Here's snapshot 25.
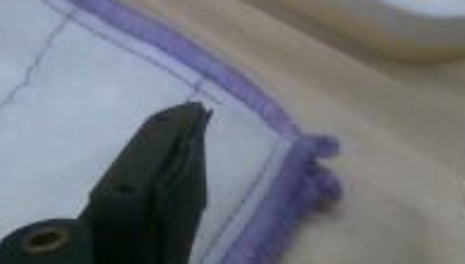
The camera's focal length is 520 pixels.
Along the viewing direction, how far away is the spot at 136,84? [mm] 161
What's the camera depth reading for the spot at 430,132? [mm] 142
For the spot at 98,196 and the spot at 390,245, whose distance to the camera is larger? spot at 390,245
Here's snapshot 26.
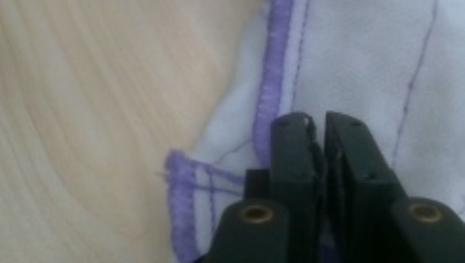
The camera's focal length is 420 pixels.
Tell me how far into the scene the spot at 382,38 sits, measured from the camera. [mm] 91
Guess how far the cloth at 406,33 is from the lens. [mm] 90
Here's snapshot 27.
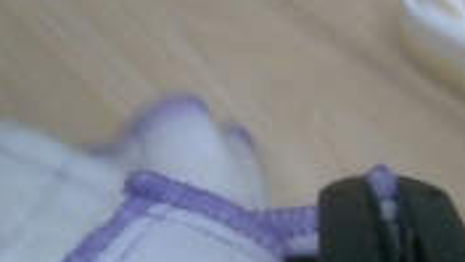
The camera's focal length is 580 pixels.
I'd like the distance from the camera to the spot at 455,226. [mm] 81
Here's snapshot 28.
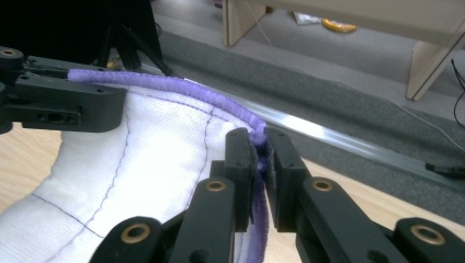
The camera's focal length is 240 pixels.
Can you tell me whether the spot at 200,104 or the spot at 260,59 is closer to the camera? spot at 200,104
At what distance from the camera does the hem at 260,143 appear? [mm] 96
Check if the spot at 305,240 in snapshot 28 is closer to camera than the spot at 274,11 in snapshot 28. yes
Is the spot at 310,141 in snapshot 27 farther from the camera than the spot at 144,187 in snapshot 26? yes
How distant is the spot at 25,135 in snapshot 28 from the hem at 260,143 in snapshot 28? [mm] 479
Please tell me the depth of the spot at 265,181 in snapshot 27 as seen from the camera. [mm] 230
